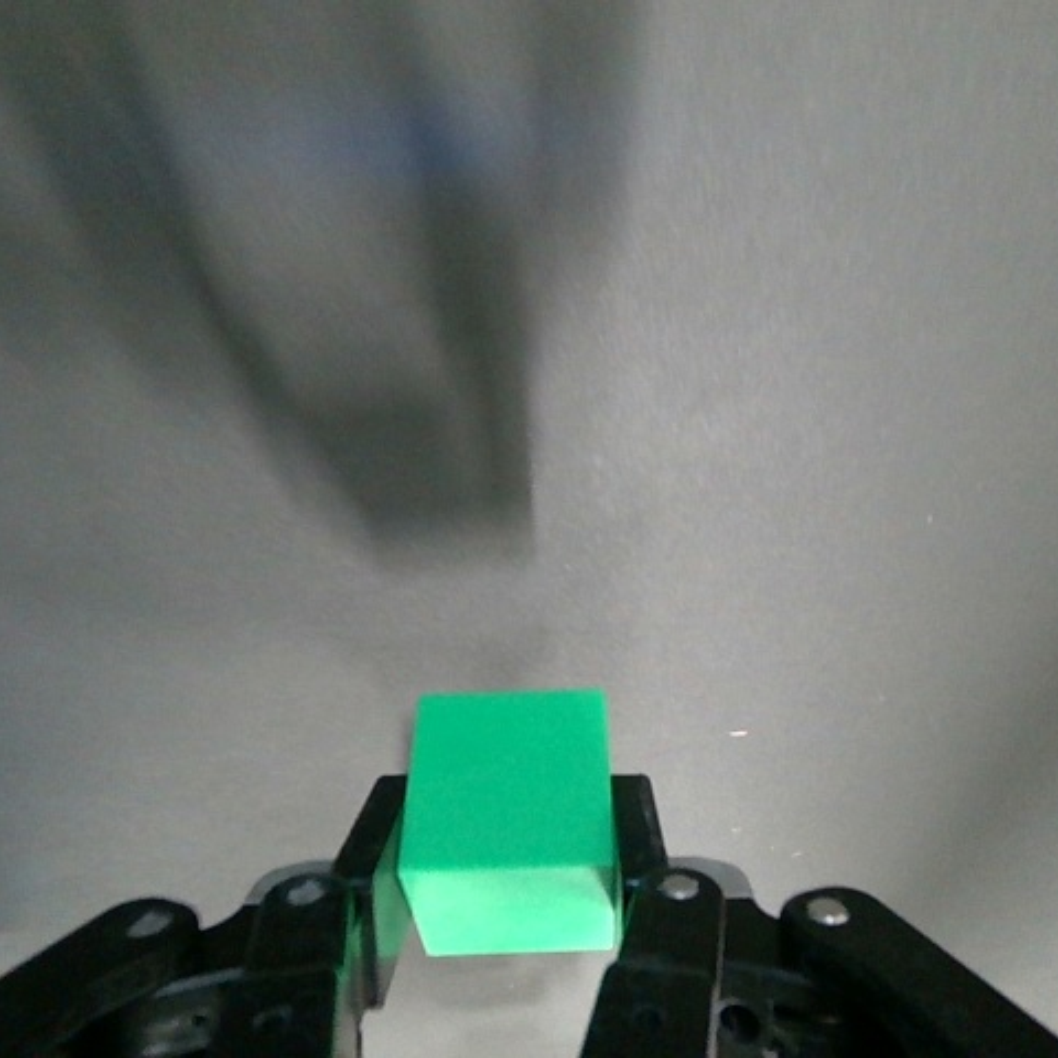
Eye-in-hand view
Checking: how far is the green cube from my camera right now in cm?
13.5 cm
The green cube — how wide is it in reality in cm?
3.3 cm
